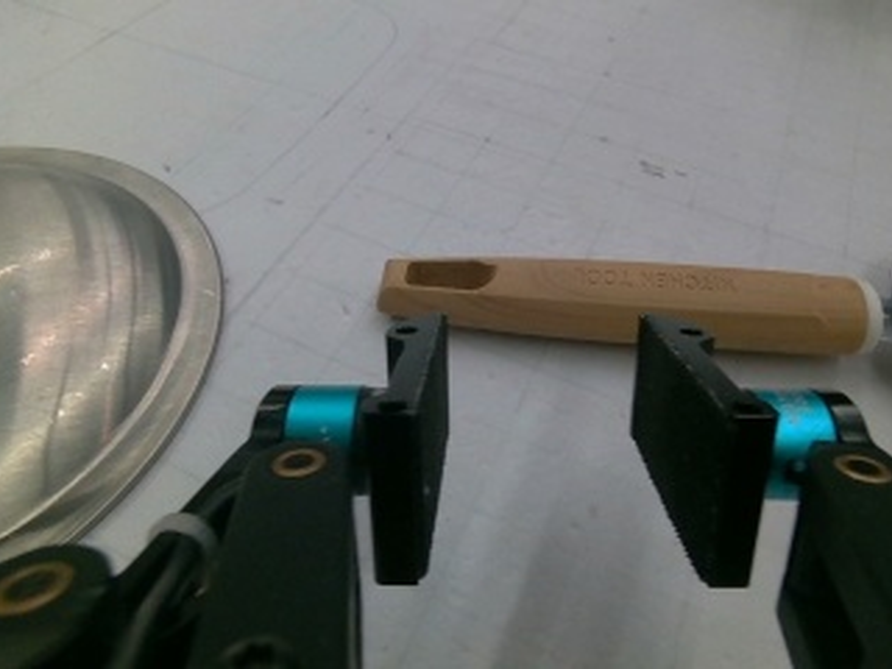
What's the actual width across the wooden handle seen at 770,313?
1.9 cm.
